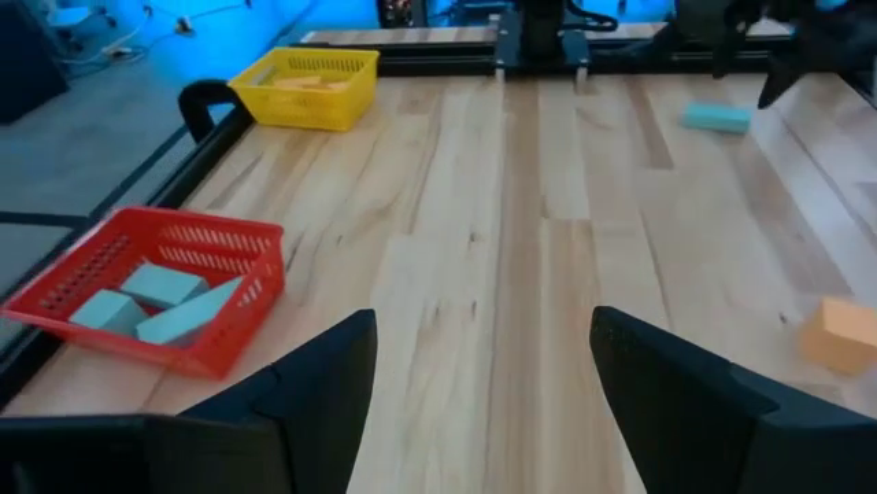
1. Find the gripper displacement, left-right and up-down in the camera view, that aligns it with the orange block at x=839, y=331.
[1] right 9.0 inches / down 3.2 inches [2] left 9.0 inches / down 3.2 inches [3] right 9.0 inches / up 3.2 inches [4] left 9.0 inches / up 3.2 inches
1
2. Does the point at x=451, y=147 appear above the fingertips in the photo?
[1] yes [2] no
1
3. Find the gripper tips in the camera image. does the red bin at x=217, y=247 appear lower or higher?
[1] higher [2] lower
1
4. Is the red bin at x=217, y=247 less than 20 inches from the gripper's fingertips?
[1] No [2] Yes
2
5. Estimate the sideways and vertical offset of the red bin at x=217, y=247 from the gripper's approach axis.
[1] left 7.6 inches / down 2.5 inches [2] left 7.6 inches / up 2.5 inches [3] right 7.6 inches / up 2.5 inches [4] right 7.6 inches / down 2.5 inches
1
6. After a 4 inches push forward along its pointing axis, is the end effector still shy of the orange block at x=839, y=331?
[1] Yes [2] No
1
